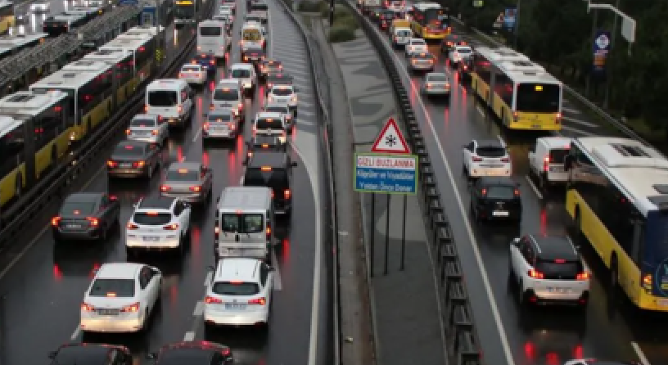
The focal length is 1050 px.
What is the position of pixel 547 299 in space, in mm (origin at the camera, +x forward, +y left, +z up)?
(24320, -4843, -2677)

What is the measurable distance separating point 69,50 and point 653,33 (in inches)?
1164

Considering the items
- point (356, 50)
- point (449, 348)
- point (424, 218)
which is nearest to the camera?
point (449, 348)

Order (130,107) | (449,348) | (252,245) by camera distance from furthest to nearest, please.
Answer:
(130,107)
(252,245)
(449,348)

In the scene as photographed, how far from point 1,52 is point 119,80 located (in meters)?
8.88

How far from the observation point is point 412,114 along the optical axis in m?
44.4

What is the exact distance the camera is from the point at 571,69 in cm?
7385

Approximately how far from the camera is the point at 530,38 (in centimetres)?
6890

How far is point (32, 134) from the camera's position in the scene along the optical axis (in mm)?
34794

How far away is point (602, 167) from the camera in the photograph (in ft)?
93.4

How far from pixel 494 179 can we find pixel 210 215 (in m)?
8.69

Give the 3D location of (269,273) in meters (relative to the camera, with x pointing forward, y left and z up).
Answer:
(23.35, 1.43, -2.03)

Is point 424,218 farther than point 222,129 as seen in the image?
No

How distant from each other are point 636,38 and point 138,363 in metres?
37.7

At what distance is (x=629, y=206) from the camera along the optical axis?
82.2 ft

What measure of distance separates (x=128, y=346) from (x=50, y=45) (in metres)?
35.9

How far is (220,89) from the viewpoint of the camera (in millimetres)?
47434

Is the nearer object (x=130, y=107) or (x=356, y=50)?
(x=130, y=107)

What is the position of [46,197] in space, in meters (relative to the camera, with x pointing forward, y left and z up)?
(32.48, 9.03, -0.47)

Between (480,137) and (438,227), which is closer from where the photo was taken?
(438,227)

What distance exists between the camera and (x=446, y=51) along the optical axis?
74771 mm

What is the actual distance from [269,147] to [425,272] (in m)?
11.2

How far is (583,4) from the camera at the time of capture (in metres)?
66.6
